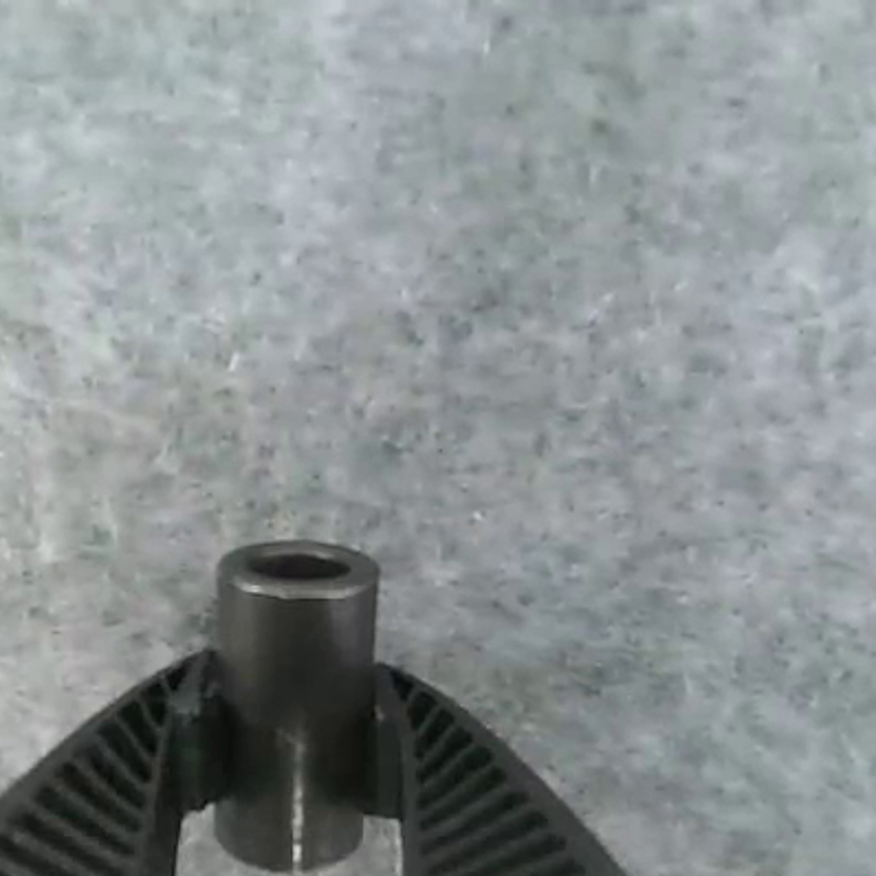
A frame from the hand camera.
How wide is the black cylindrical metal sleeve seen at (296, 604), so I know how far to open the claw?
Somewhere near 0.7 inches.
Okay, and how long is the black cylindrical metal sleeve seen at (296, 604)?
Estimated 1.6 inches.
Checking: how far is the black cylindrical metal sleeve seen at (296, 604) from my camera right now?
Roughly 4.5 inches.
